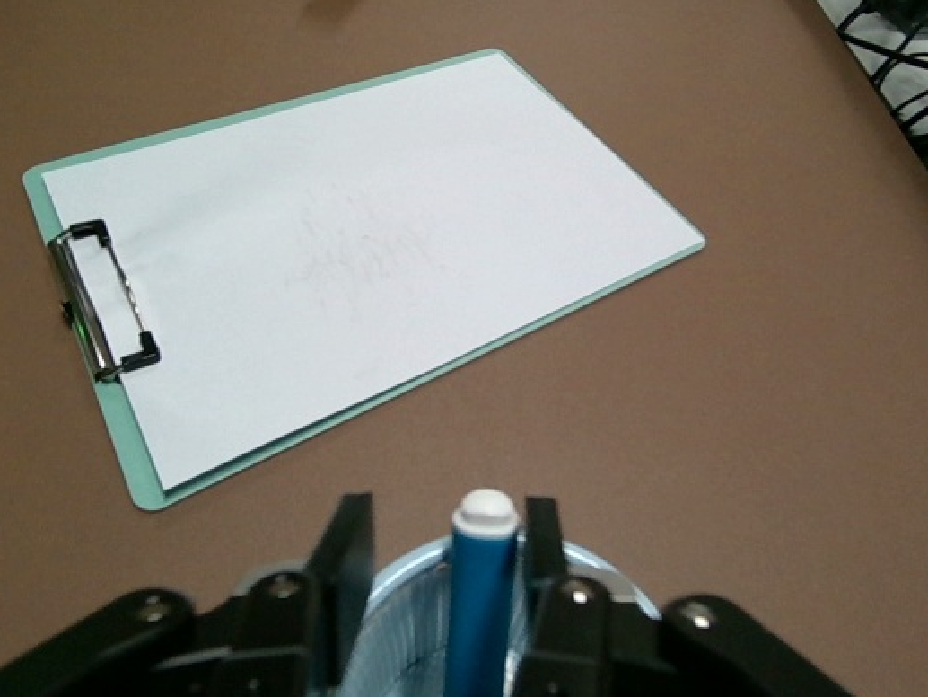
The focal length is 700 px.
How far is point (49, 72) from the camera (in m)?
0.43
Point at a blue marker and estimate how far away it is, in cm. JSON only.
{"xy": [483, 547], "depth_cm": 15.0}
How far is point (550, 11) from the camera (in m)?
0.55
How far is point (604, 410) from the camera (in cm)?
31.5
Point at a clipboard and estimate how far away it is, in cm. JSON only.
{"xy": [320, 254], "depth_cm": 35.4}
